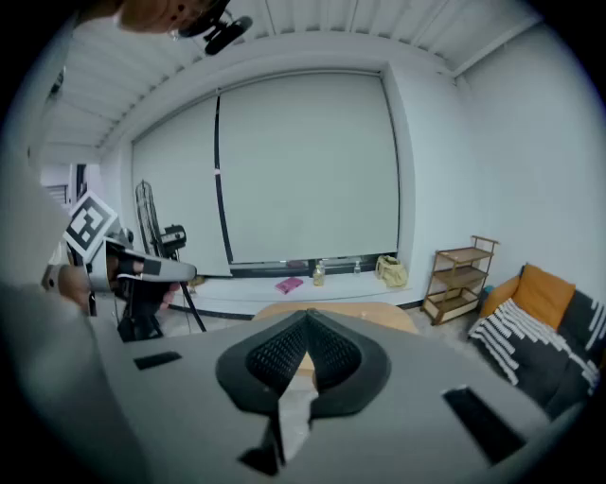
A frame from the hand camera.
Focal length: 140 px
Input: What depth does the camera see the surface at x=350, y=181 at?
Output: 1.21 meters
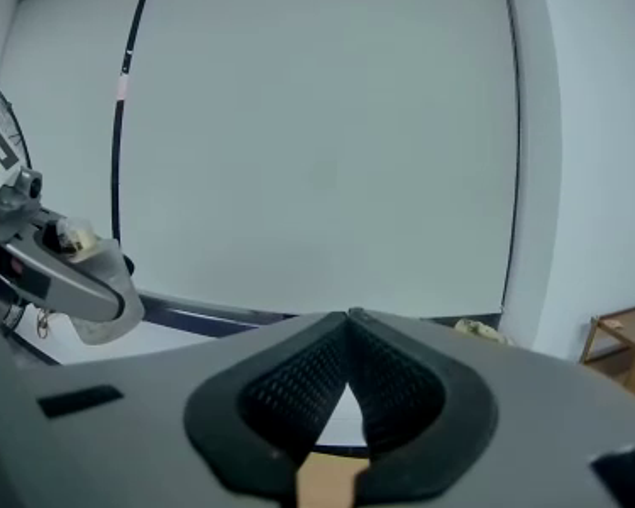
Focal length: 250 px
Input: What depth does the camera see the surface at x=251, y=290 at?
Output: 1.03 meters
